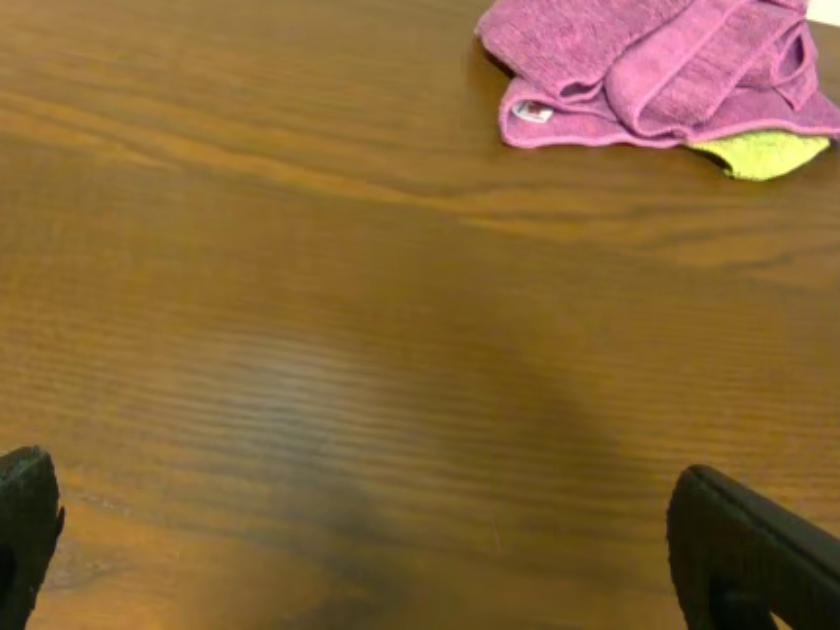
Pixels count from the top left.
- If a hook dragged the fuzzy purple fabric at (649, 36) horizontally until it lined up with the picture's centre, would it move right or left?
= left
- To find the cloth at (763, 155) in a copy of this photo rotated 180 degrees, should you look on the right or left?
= left
